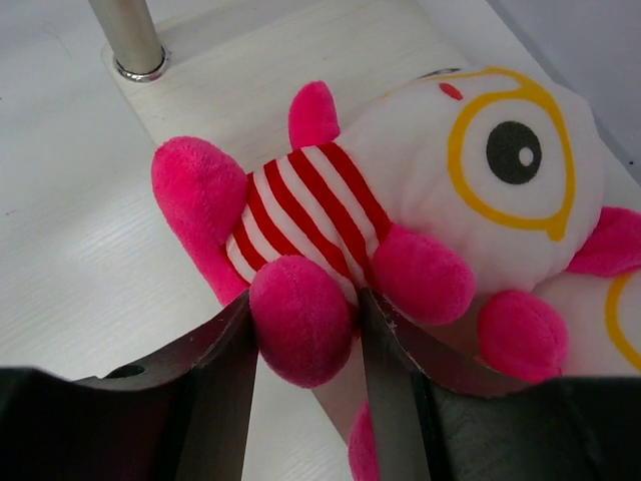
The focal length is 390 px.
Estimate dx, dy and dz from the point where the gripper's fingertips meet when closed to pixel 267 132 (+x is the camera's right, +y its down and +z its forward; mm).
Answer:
(-26, -83, 72)

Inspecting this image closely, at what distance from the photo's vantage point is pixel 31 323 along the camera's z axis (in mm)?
233

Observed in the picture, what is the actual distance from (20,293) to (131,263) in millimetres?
66

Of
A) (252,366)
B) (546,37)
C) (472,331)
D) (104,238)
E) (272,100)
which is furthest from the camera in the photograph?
(546,37)

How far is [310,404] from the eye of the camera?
0.802ft

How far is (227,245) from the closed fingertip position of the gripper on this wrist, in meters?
0.04

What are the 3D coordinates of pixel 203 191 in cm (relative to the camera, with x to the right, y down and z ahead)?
(-4.1, -1.8, 13.9)

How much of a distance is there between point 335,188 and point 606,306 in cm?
10.4

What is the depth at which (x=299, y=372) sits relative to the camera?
0.410ft

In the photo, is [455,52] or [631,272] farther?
[455,52]

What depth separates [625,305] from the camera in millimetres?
135

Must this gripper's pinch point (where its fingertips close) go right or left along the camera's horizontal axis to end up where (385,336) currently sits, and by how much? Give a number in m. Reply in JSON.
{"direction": "right", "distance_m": 0.020}

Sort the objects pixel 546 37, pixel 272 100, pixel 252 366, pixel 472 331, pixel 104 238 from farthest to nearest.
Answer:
pixel 546 37, pixel 104 238, pixel 272 100, pixel 472 331, pixel 252 366

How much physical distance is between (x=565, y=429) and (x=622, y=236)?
147mm

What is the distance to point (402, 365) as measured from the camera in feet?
0.26

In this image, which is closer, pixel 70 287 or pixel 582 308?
pixel 582 308

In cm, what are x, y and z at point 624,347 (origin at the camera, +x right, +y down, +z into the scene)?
(10.0, 3.4, 12.7)

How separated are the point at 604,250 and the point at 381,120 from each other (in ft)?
0.32

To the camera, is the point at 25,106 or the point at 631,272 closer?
the point at 631,272

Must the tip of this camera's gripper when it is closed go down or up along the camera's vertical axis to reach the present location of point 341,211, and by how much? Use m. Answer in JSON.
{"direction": "up", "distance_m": 0.031}

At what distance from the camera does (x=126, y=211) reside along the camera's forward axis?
260 millimetres

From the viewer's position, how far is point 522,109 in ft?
0.44

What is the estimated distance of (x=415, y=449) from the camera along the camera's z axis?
0.226ft

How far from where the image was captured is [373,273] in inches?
5.54

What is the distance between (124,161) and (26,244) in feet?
0.26

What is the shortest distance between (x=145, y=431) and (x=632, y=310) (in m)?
0.15

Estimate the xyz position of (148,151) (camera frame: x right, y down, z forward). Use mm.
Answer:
(-120, -64, 273)
